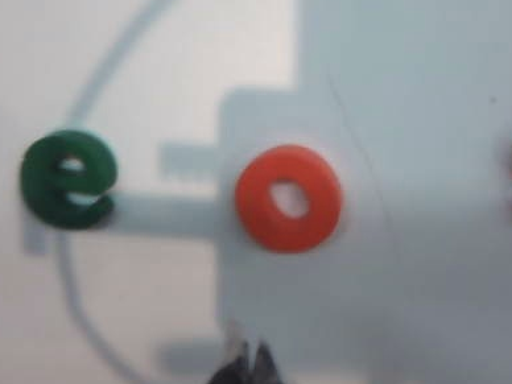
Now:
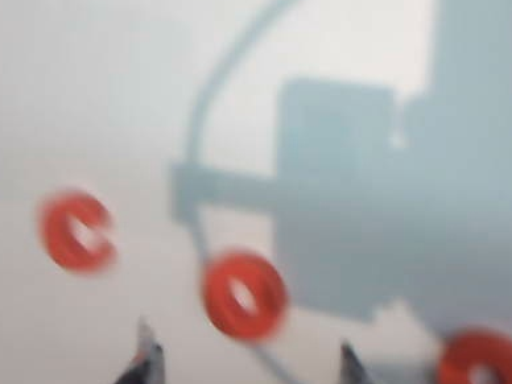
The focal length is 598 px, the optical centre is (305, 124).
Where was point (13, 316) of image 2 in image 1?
out of view
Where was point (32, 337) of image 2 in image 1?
out of view
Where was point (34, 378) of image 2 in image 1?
out of view
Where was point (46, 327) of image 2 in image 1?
out of view
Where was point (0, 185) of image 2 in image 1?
out of view
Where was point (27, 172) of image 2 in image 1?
out of view
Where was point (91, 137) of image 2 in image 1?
out of view
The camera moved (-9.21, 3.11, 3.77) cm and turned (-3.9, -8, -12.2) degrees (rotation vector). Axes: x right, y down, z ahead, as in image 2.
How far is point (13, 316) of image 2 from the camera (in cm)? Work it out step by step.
In image 1: out of view, so can't triangulate
Estimated depth ≈ 19.9 cm
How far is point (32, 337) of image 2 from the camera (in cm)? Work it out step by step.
In image 1: out of view, so can't triangulate
Estimated depth ≈ 19.9 cm
